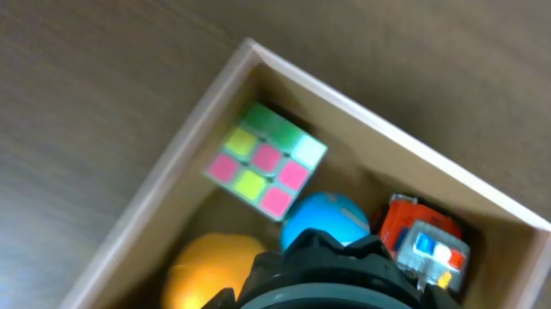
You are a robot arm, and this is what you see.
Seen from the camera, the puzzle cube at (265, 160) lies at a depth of 22.9 cm.
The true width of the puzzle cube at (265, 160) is 6.2 cm.
